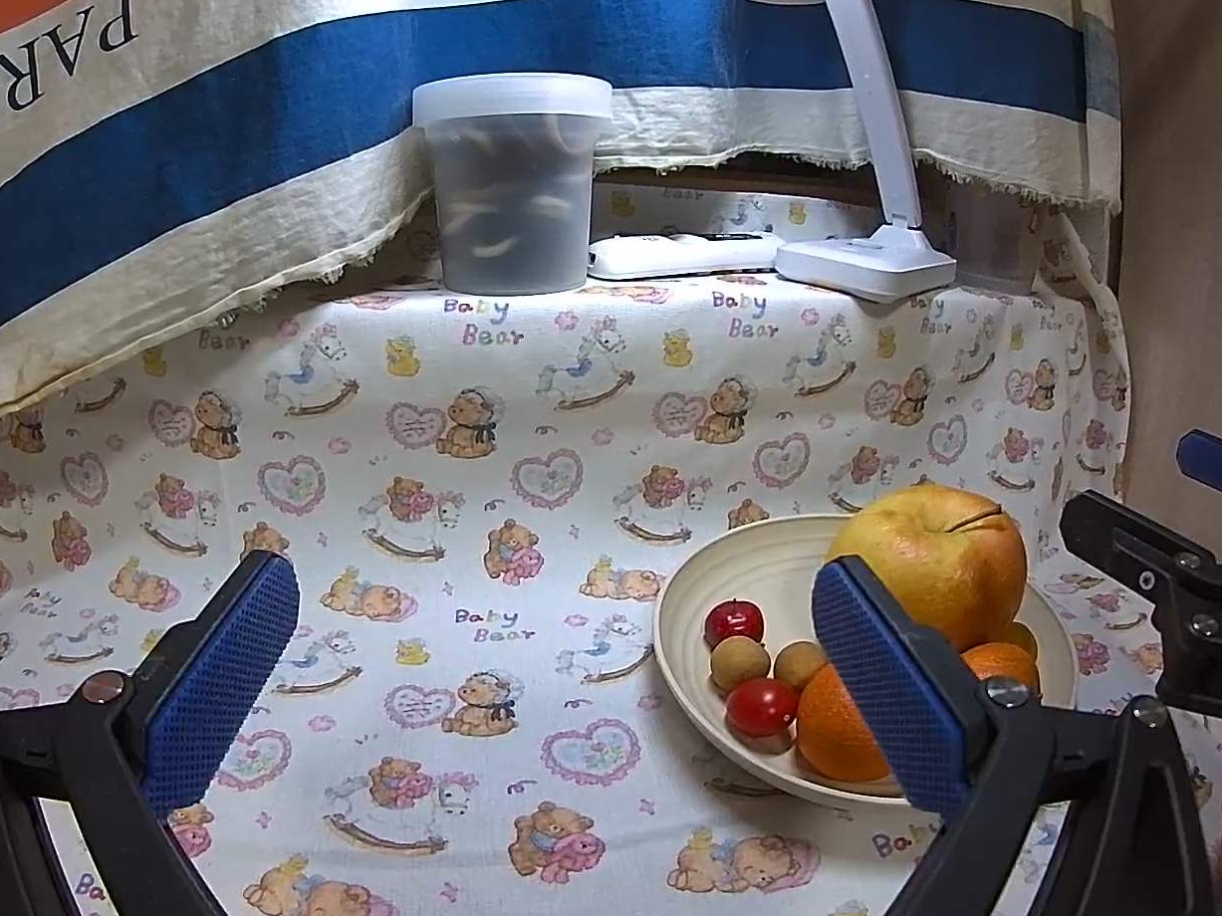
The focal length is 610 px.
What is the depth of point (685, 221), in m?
0.404
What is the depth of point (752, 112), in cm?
38.1
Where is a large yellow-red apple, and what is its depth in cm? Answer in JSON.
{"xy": [933, 580], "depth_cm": 17.6}
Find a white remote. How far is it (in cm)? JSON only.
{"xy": [682, 255], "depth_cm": 34.2}
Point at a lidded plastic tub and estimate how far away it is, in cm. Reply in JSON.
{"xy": [510, 181], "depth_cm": 28.0}
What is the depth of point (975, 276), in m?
0.361
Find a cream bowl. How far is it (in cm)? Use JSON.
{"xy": [682, 610], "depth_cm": 25.9}
